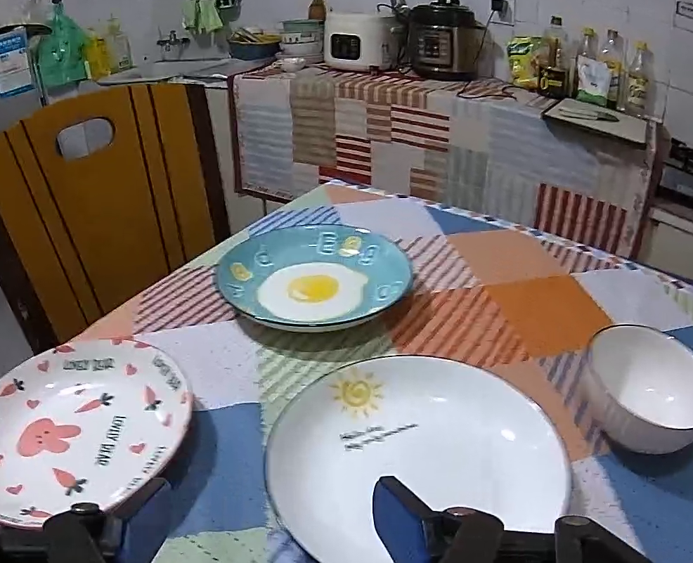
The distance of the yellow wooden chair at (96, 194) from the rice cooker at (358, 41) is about 120.8 centimetres.
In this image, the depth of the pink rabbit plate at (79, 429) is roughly 37.1 centimetres.
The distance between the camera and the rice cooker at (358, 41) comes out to 161.6 centimetres.
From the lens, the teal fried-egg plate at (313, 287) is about 55.0 centimetres away.
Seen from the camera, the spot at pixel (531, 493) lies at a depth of 31.6 centimetres.
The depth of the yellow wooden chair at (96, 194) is 69.7 centimetres.
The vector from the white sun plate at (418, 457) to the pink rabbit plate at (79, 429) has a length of 26.9 centimetres.
